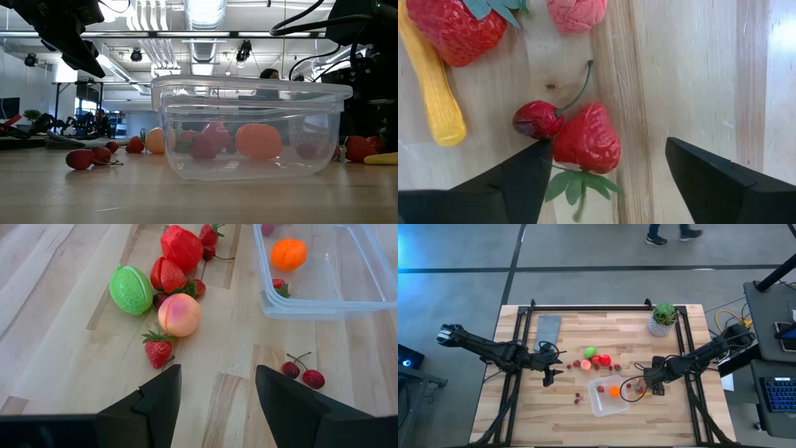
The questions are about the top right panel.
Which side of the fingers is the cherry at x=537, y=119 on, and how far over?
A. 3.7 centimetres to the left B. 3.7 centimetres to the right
A
